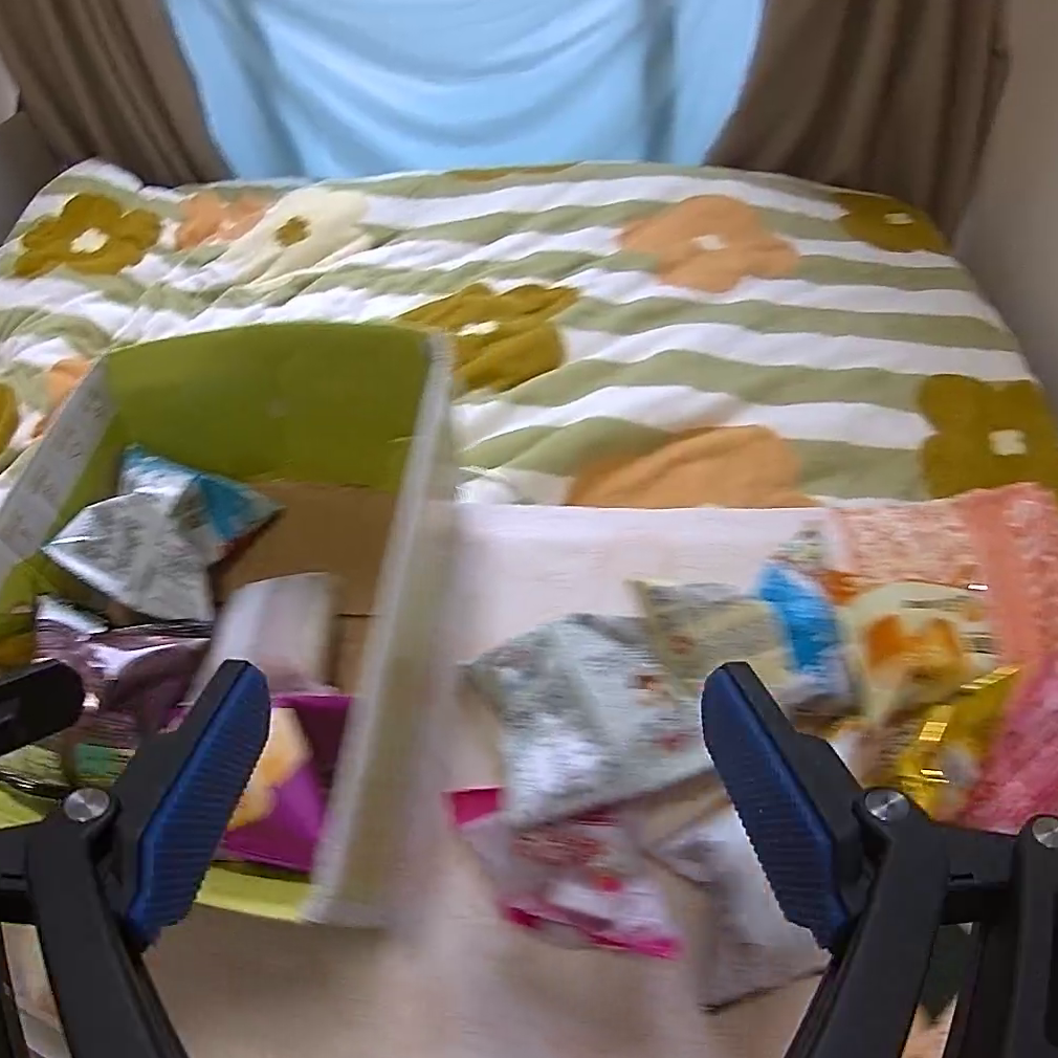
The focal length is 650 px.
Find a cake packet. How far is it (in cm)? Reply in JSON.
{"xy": [597, 729], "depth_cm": 26.1}
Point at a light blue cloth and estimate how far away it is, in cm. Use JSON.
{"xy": [528, 29], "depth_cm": 107.5}
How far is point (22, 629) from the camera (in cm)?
30.7
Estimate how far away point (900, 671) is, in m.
0.264
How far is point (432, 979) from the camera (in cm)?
25.0
